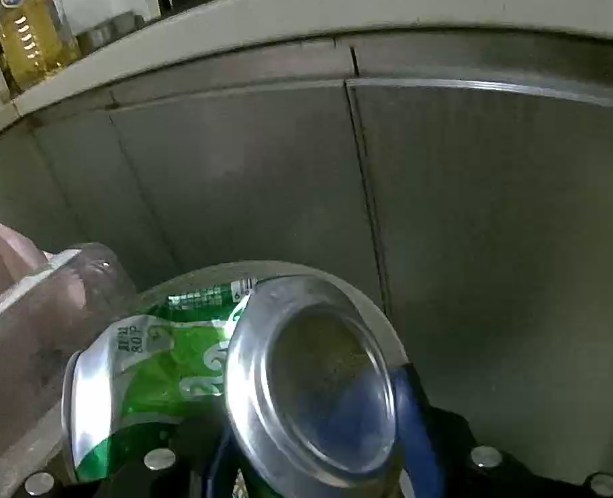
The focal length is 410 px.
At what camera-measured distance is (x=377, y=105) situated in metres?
0.308

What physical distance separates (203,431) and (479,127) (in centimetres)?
26.9

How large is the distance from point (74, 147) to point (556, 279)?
2.448 feet

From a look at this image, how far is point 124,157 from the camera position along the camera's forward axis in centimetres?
56.3

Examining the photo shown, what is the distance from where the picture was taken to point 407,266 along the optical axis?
14.78 inches

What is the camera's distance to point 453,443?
0.083m

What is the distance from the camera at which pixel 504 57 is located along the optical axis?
236 millimetres

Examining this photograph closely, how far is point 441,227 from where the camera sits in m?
0.332

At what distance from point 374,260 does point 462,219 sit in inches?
4.10

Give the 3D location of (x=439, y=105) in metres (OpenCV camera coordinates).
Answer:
(0.096, -0.107, 0.280)

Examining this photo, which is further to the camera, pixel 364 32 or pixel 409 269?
pixel 409 269

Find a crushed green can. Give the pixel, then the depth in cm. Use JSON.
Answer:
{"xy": [252, 406], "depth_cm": 9.5}

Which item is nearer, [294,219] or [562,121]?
[562,121]

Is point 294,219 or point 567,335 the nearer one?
point 567,335

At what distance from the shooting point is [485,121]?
266mm

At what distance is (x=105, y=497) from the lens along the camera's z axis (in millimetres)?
69

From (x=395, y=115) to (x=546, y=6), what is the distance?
14.5 centimetres

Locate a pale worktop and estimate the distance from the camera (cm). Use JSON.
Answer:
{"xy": [387, 3], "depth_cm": 25.2}

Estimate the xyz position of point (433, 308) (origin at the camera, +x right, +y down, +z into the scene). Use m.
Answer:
(0.122, 0.057, 0.382)
